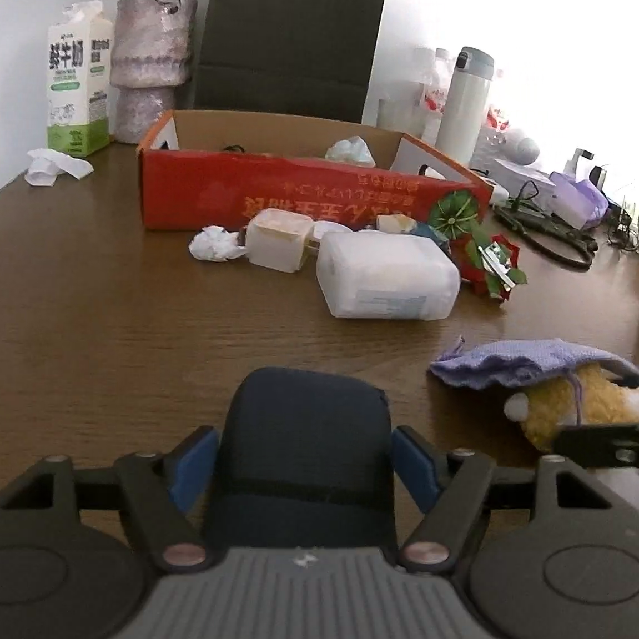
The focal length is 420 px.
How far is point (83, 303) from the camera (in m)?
0.243
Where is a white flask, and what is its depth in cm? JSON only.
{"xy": [467, 105], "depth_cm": 53.2}
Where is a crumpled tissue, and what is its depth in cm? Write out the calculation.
Location: (215, 243)
Edge pixels: (217, 226), (217, 262)
Span in pixels = 262 - 226 = 36 px
Real span ≈ 2.7 cm
Distance = focal length × real span / span in pixels = 420 × 2.7 / 36 = 31.5 cm
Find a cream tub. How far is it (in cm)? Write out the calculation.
Location: (281, 238)
Edge pixels: (246, 231), (305, 246)
Span in pixels = √((305 - 246)² + (246 - 231)²) = 61 px
Real span ≈ 4.5 cm
Distance = focal length × real span / span in pixels = 420 × 4.5 / 61 = 31.0 cm
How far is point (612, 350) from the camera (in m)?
0.302
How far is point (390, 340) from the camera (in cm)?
26.2
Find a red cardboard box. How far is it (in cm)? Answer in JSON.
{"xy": [301, 199], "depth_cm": 33.5}
